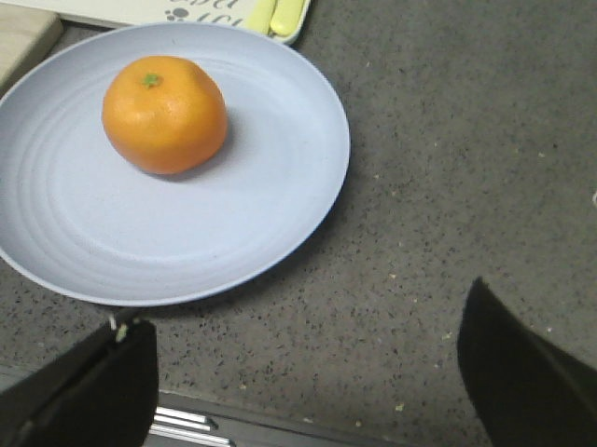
To point right at the orange, I need to shift 3 inches to the left and 1 inch up.
Distance from the claw tips to the plate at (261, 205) is estimated at 7 inches.
Only counting the approach direction, the orange is forward of the fingertip plane by 6 inches.
